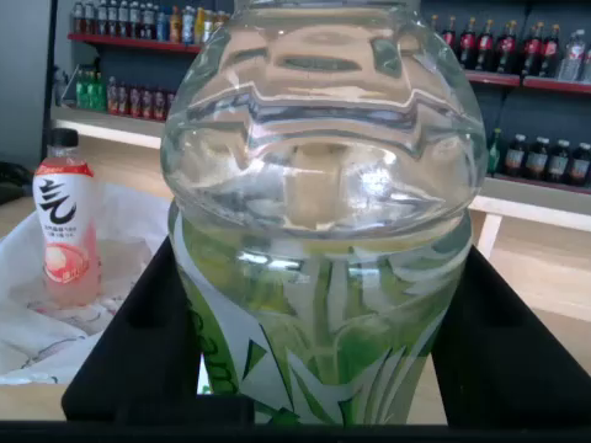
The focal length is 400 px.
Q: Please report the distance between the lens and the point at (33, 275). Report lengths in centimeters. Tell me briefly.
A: Looking through the camera, the point at (33, 275) is about 48.0 cm away.
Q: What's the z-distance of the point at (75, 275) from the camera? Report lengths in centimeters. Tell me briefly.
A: The depth of the point at (75, 275) is 46.4 cm.
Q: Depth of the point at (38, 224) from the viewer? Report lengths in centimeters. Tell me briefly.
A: From the lens, the point at (38, 224) is about 47.9 cm away.
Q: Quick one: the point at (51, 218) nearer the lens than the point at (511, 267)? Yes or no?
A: Yes
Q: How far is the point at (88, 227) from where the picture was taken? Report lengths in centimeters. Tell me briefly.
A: Measured from the camera, the point at (88, 227) is 45.8 cm away.
